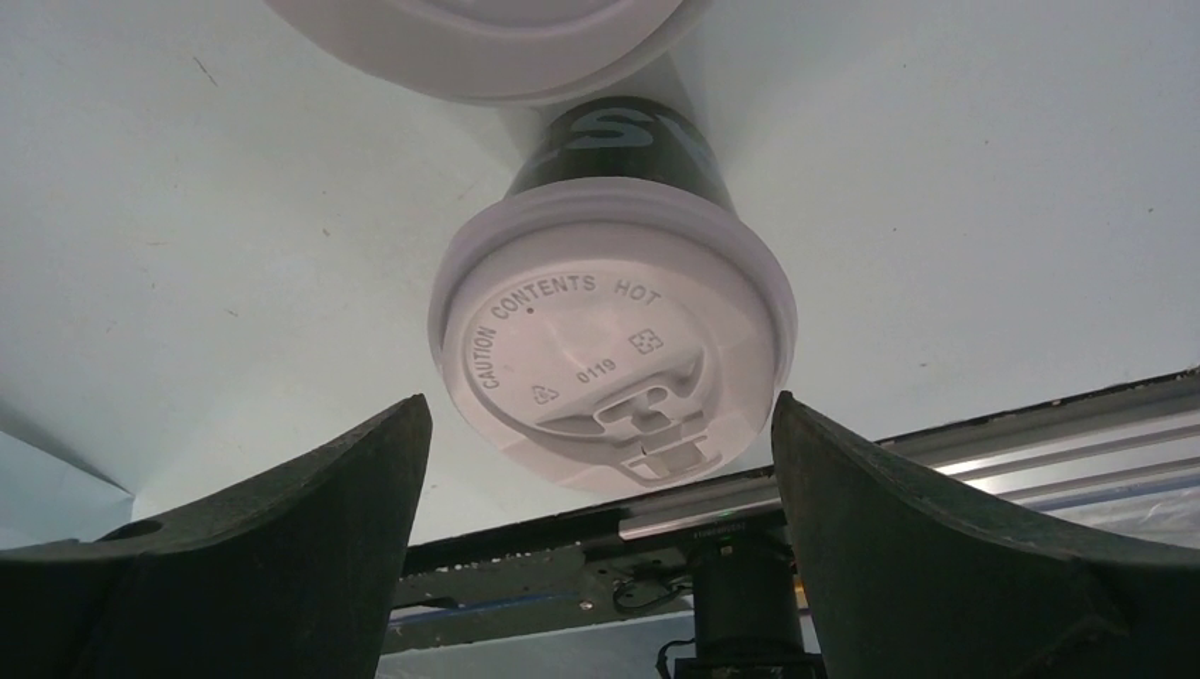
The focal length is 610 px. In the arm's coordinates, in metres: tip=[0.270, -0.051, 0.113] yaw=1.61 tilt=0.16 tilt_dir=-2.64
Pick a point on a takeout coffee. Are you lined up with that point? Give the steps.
Takeout coffee: at (612, 347)
Where the gripper would land: (598, 406)
Offset right in the image ≈ 0.003 m
Offset up in the image ≈ 0.021 m
Image right, in the arm's axes = (cos(yaw), sin(yaw)) = (cos(1.61), sin(1.61)) = (-0.039, 0.999)
Image up, in the arm's axes = (-sin(yaw), cos(yaw)) = (-0.999, -0.039)
Move = offset right × image right + offset up × image up = 0.003 × (-0.039, 0.999) + 0.021 × (-0.999, -0.039) = (-0.021, 0.002) m
Goal = tip + move = (0.270, -0.051) + (-0.021, 0.002) = (0.249, -0.049) m
Distance to move = √((-0.021)² + 0.002²) = 0.021 m
Lined up (within 0.02 m)? 0.021 ≥ 0.02, so no
